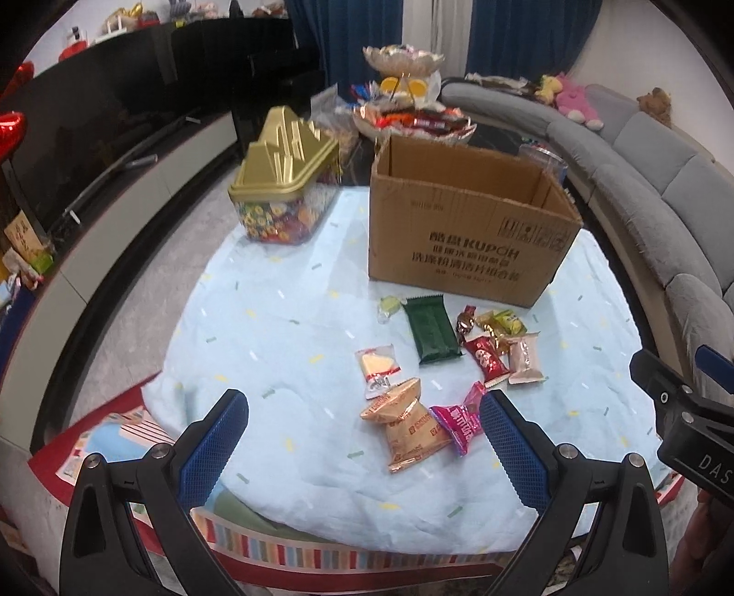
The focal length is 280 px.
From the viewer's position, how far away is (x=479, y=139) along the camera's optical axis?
0.737 meters

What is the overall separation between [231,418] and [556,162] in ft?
1.907

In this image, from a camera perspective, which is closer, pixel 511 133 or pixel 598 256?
pixel 598 256

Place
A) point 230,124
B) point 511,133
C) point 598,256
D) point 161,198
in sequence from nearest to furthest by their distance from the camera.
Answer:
1. point 598,256
2. point 511,133
3. point 161,198
4. point 230,124

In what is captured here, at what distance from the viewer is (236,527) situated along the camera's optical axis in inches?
7.92

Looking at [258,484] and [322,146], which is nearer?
[258,484]

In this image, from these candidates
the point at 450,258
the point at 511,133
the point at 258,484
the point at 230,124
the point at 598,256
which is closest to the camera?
the point at 258,484

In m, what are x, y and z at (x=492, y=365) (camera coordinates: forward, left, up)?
(0.276, -0.138, -0.058)

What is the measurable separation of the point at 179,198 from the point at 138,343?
0.743 m

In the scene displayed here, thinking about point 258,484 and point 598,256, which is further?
point 598,256

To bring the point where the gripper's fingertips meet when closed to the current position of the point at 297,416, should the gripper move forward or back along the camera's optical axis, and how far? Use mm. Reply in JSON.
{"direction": "forward", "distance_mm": 135}

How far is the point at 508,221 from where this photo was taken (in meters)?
0.244

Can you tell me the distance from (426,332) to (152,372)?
0.883 meters

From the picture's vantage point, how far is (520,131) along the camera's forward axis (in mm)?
1401

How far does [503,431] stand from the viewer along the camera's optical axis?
0.086 m

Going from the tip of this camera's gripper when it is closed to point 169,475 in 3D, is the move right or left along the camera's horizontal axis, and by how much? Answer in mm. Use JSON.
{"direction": "left", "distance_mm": 54}

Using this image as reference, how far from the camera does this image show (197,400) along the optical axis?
27.0 centimetres

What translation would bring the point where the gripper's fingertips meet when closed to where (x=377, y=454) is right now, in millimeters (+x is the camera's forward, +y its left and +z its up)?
(112, -13, -100)

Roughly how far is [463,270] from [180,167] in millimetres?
1379

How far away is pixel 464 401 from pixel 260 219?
1.193 ft

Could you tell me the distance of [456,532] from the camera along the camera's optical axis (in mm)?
190

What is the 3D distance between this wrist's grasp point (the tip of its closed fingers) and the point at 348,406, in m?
0.154

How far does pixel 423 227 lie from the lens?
27.8cm

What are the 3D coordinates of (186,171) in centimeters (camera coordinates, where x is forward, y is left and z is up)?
(106.4, 87.8, 69.3)

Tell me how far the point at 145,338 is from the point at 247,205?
0.795 metres

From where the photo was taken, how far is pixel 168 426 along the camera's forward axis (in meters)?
0.225

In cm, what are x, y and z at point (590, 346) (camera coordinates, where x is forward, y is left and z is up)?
(29.7, -31.6, -4.9)
